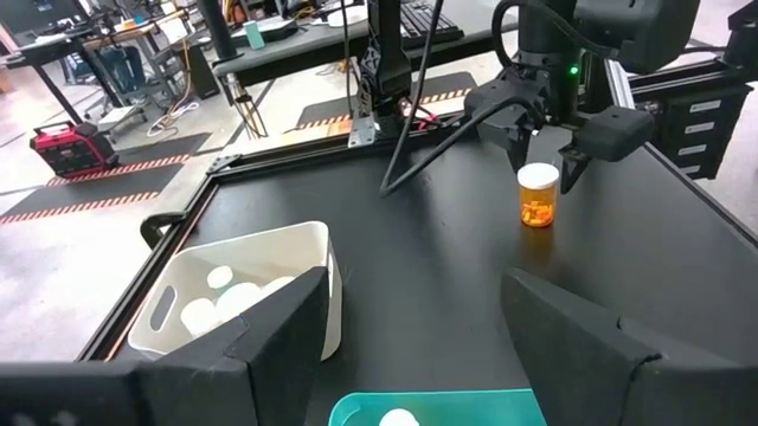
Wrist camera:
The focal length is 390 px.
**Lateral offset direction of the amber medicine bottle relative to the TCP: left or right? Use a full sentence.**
Horizontally, the amber medicine bottle is offset from the gripper to the right.

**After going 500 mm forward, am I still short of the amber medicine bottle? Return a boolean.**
False

